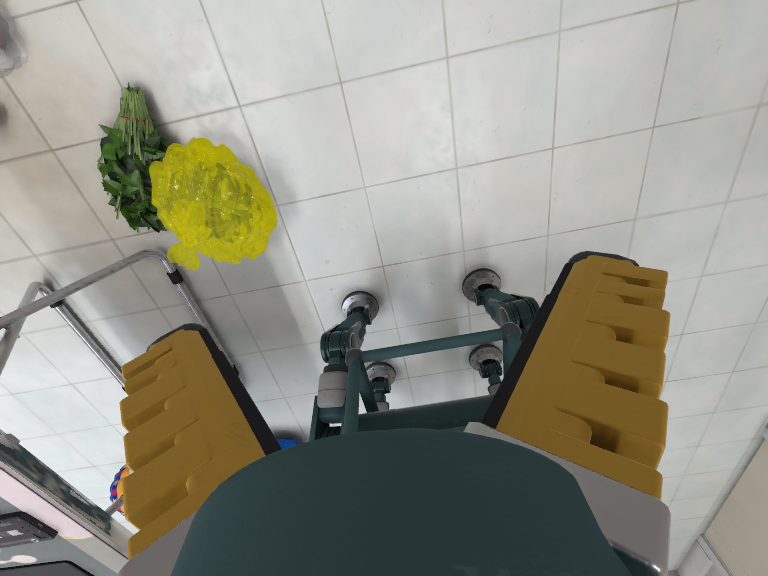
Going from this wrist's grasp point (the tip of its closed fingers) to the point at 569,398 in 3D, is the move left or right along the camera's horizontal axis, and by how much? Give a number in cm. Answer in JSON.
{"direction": "right", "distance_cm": 3.2}

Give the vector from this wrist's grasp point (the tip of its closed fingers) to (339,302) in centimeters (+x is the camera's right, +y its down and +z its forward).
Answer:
(-11.8, 2.5, 80.0)

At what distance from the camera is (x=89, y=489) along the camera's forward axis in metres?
1.360

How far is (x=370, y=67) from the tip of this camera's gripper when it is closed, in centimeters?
66.9

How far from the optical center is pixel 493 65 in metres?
0.643

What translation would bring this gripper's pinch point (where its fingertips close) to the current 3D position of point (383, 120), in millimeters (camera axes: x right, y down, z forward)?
(-2, -343, 570)

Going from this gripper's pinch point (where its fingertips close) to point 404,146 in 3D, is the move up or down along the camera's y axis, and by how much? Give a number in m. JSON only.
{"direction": "up", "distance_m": 0.303}

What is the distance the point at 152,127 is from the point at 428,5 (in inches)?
21.53

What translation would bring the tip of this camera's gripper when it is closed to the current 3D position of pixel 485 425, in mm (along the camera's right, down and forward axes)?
(17, 11, -58)

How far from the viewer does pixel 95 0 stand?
58.0 cm

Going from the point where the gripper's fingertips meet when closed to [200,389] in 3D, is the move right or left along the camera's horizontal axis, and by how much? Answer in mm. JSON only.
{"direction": "left", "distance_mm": 45}

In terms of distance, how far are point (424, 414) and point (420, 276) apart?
397 millimetres

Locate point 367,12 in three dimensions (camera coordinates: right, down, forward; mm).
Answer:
(-28, -472, 597)

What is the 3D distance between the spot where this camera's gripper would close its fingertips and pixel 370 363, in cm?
94.5

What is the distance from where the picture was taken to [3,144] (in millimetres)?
694

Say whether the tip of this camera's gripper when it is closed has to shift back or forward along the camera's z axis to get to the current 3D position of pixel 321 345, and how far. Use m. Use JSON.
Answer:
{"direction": "forward", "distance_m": 0.550}

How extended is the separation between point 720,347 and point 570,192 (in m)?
0.752

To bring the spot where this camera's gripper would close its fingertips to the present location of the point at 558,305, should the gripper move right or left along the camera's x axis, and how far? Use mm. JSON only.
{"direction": "right", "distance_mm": 42}

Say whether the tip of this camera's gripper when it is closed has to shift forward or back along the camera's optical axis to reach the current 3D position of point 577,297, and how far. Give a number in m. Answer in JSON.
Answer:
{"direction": "back", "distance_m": 0.033}

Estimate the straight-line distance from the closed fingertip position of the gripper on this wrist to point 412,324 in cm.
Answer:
85.3
